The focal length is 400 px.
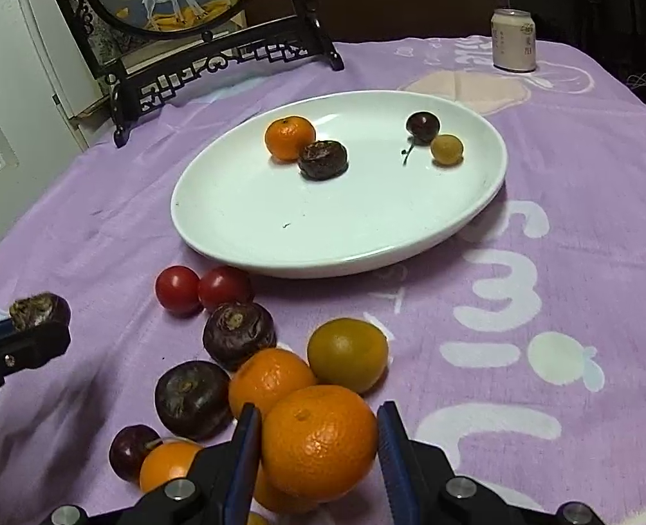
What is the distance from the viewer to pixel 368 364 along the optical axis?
0.551 ft

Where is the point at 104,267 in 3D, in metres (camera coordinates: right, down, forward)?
(-0.189, -0.001, 0.307)

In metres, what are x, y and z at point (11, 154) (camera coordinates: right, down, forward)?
(-1.116, -0.439, 1.068)

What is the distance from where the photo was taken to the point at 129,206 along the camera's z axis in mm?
370

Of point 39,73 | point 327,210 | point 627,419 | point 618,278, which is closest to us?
point 627,419

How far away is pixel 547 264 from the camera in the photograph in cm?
21.1

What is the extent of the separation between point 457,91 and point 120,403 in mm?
457

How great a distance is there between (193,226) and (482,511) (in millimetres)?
257

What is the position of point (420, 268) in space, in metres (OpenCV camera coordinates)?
(0.058, 0.003, 0.232)

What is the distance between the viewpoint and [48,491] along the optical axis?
16.0 centimetres

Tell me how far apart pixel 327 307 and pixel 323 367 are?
0.183 ft

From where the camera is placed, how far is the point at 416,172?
29.8 cm

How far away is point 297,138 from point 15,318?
0.26 metres

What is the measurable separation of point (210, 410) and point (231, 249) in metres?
0.12

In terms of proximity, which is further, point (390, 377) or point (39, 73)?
point (39, 73)

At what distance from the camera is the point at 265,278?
0.25 metres

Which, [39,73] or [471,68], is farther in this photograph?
[39,73]

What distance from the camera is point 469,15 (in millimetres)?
1000

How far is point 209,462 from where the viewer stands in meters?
0.08

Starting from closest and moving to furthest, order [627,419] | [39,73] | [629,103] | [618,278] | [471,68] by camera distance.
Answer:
[627,419]
[618,278]
[629,103]
[471,68]
[39,73]

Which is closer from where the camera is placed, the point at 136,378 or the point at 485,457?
the point at 485,457

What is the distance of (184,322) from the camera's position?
242 millimetres

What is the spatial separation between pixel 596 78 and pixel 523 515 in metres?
0.59
